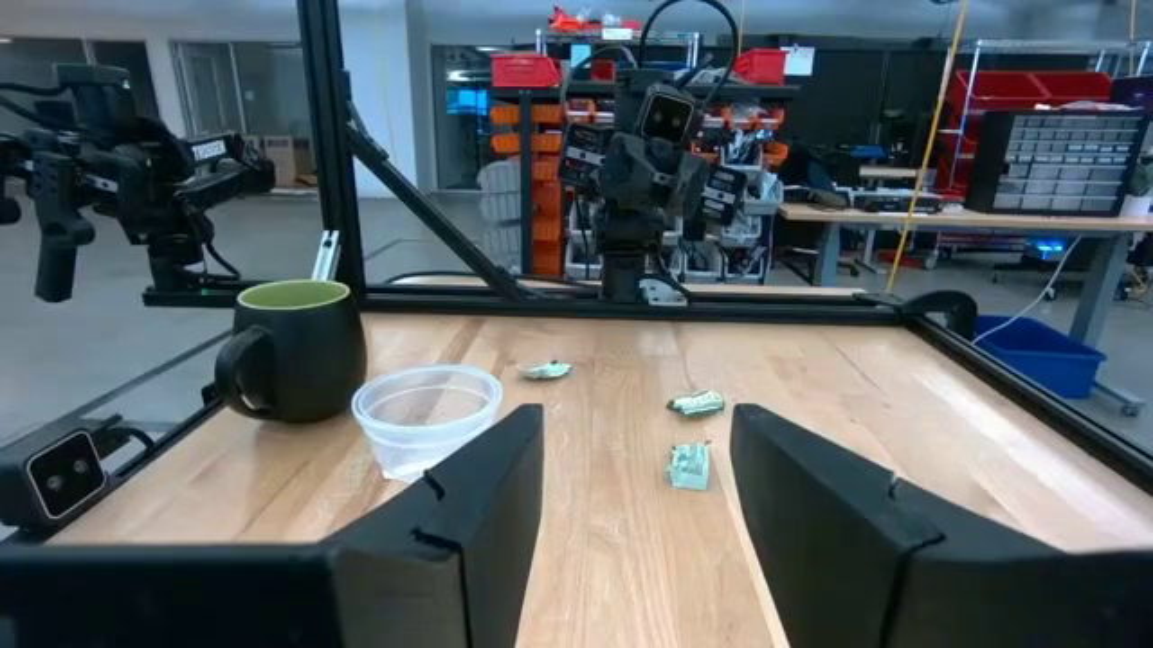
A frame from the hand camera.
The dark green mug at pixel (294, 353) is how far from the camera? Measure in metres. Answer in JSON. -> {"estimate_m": 0.440}
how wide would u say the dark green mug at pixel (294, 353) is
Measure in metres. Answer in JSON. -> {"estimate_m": 0.107}
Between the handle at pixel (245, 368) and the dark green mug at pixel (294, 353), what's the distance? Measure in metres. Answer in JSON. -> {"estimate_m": 0.034}
